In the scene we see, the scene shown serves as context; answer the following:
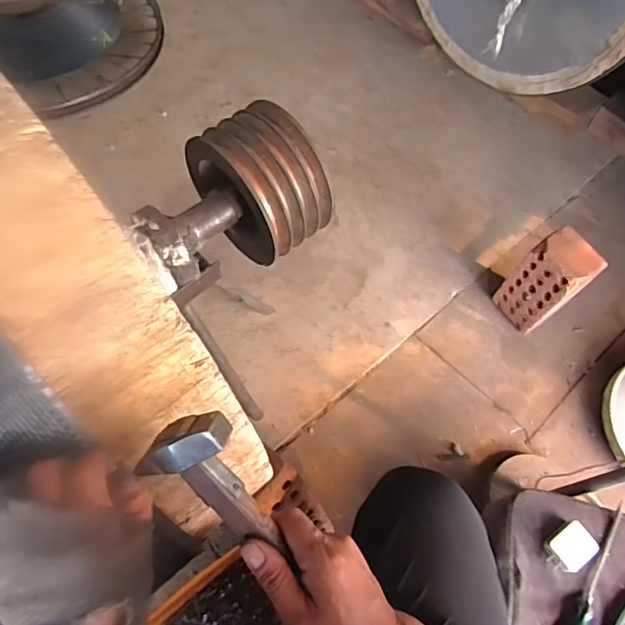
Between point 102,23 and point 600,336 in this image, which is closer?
point 600,336

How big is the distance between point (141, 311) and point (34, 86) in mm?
1139

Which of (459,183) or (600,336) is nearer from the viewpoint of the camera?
(600,336)

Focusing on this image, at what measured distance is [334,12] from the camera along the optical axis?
4.771 feet

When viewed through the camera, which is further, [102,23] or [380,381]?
[102,23]

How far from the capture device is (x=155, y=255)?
63.0 cm

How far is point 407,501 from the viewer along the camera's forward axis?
1.879 ft

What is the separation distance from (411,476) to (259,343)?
482 millimetres

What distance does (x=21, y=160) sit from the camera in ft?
1.154

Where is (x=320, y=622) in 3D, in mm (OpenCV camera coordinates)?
(5, 210, 340)

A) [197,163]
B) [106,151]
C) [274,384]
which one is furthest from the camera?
[106,151]

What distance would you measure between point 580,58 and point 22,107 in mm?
1048

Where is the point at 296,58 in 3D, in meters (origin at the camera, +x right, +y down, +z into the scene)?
(-0.040, -0.629, 1.302)

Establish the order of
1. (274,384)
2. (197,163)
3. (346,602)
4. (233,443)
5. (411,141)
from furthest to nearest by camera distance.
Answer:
(411,141) → (274,384) → (197,163) → (233,443) → (346,602)

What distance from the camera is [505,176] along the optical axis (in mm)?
1197

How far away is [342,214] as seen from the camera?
3.709 ft

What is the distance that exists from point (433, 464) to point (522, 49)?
0.895m

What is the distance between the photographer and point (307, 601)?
344 millimetres

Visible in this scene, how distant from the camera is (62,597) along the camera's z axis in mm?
279

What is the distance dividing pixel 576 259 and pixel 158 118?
1017 mm

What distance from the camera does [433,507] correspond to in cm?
57.4

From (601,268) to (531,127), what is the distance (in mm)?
495

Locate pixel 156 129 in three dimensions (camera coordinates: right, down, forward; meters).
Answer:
(-0.388, -0.455, 1.310)
